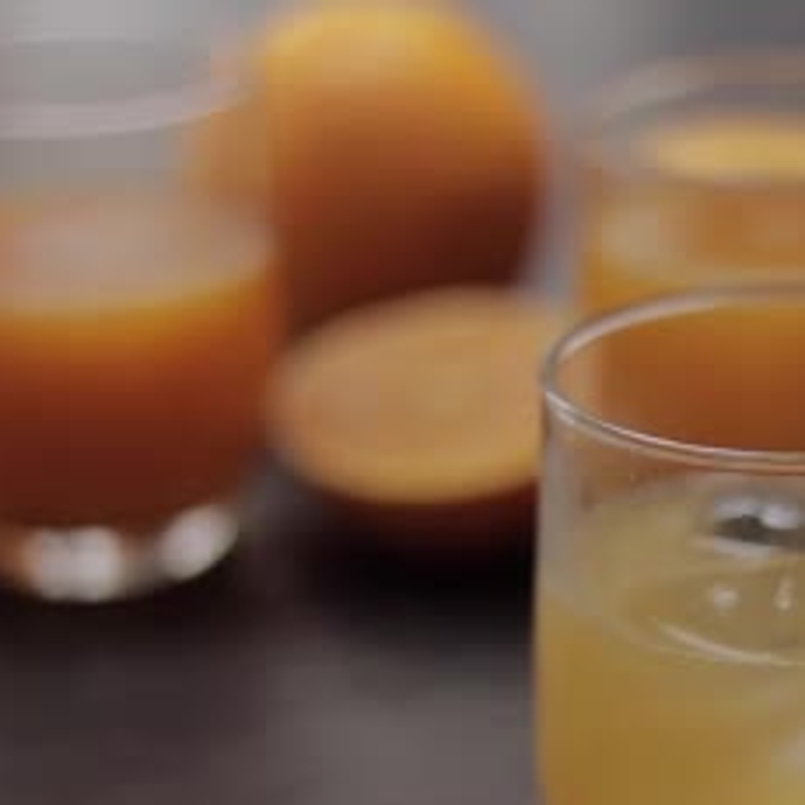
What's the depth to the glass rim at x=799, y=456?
53.8 centimetres.
